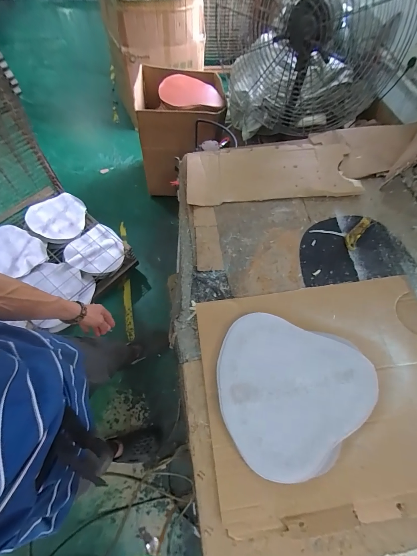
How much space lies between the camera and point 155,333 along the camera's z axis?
1.41 meters

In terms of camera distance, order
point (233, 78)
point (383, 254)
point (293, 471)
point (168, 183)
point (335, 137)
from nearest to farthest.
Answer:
point (293, 471)
point (383, 254)
point (335, 137)
point (233, 78)
point (168, 183)

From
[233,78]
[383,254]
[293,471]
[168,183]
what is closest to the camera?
[293,471]

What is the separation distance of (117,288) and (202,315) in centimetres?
94.2

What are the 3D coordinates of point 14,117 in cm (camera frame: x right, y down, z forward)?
(-86.3, -71.3, 116.8)

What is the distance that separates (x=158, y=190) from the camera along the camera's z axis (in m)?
1.79

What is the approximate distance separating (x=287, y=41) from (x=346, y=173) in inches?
21.50

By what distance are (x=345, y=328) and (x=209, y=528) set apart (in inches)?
21.68

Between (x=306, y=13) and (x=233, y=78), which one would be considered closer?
(x=306, y=13)

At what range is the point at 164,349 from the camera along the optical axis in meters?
1.38

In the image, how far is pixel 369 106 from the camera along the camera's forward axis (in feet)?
4.31

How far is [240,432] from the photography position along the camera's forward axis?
55.2cm

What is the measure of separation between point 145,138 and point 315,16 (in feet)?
3.24

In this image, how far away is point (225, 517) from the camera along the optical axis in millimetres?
513

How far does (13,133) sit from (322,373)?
1.60m

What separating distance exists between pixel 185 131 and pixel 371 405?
4.685ft

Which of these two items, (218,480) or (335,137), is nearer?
(218,480)

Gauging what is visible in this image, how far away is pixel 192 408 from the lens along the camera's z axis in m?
0.62

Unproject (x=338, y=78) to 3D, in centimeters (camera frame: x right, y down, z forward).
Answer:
(49.5, -76.1, 99.1)

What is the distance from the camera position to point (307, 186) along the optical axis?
0.90 m

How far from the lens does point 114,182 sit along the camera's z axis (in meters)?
1.98

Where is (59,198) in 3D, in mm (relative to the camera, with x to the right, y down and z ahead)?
(-910, -481, 1593)

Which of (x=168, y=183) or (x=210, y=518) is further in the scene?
(x=168, y=183)
